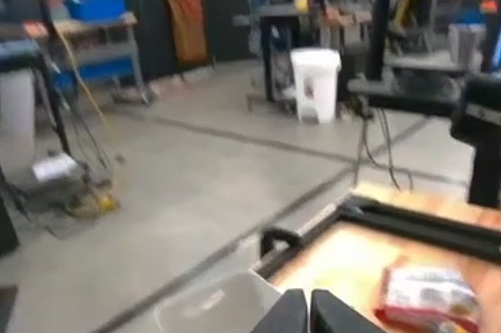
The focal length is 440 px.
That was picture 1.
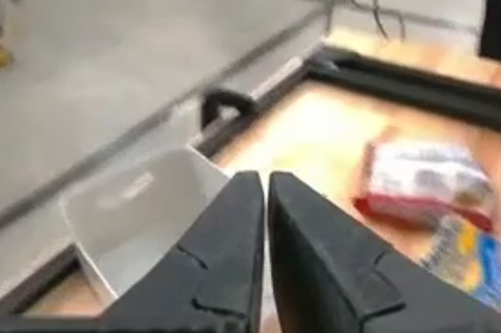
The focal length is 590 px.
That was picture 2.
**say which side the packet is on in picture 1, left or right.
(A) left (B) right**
B

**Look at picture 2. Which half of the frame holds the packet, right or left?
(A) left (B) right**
B

